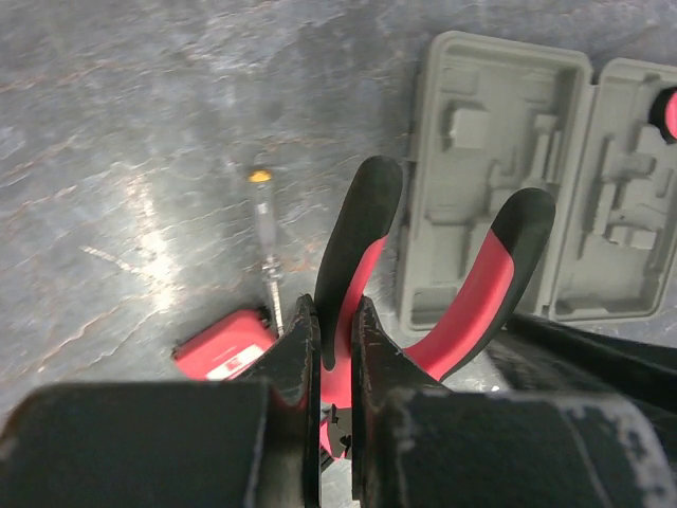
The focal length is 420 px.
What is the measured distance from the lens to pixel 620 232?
1.114 ft

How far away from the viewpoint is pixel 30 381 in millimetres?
264

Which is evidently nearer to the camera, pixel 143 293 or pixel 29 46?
pixel 29 46

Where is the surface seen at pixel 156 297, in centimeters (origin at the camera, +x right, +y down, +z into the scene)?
(-12.4, 2.8, 27.0)

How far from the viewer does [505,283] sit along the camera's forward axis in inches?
4.68

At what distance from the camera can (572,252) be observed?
13.75 inches

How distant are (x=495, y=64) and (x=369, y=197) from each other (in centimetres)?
22.6

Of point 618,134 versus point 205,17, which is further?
point 618,134

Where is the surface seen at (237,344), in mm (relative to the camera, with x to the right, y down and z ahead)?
(-70, 58, 271)

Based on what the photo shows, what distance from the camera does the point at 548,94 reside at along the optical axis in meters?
0.296

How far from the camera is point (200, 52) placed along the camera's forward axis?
23.7cm

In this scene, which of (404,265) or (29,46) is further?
(404,265)

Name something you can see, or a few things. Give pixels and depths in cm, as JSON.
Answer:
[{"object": "red-and-black pliers", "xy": [467, 308], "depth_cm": 13.2}, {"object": "thin tester screwdriver", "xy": [263, 228], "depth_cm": 27.1}, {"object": "case", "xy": [497, 160], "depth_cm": 29.9}]

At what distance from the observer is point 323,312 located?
0.126 m

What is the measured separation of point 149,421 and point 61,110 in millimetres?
259

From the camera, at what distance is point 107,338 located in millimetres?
269

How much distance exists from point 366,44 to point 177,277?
0.630 feet

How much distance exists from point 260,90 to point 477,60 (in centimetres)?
14.5
